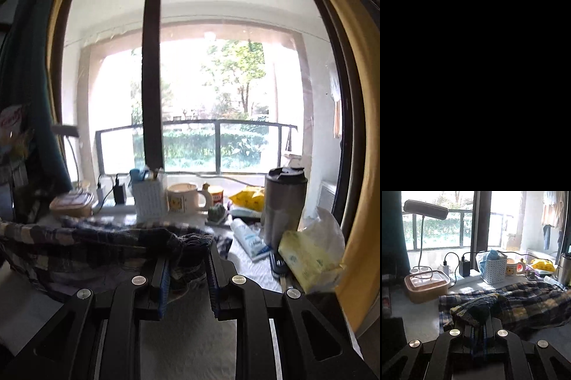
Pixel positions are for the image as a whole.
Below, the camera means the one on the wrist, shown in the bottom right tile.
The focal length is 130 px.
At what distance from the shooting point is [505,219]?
2146 millimetres

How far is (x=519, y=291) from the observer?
1.532ft

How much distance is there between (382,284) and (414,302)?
0.423ft

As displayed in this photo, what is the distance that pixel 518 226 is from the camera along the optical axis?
2.107m

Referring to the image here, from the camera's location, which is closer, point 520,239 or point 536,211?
point 536,211

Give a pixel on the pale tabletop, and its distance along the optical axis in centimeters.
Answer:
(416, 318), 35.1 centimeters

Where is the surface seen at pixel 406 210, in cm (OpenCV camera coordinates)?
(-22.8, -23.5, 31.7)

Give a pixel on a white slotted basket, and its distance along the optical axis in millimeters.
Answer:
[494,270], 543 millimeters

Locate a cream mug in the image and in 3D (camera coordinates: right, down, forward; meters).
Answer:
(512, 267), at (0.172, -0.085, 0.596)

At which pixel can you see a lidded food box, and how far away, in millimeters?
(427, 286), 416 millimeters

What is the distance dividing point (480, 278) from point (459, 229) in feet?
5.347

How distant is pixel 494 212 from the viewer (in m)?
2.038

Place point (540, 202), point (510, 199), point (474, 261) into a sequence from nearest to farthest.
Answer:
point (474, 261), point (540, 202), point (510, 199)

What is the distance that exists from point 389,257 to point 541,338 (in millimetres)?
556

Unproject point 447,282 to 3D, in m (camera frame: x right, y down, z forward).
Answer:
(-0.103, -0.009, 0.453)

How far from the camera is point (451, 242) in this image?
2.035 metres

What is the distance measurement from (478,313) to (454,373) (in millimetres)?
199

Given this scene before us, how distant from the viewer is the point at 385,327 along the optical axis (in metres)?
0.257

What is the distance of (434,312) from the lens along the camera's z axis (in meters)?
0.390

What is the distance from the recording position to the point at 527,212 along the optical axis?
76.76 inches

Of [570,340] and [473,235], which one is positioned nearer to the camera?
[570,340]
